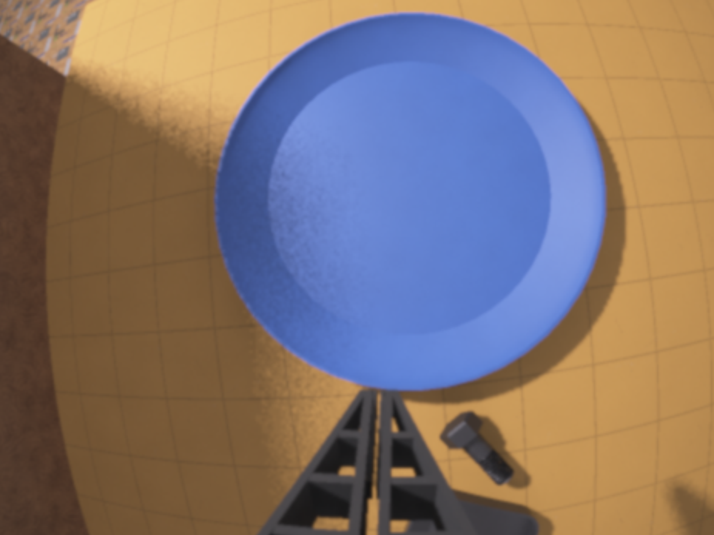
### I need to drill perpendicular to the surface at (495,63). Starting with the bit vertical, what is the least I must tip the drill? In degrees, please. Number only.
32

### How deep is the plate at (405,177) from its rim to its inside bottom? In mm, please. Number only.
21

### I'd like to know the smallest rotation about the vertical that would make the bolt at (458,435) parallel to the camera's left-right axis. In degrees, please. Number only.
49

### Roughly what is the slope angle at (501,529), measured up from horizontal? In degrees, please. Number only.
0

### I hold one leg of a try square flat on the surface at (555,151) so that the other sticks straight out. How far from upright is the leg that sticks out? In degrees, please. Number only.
30

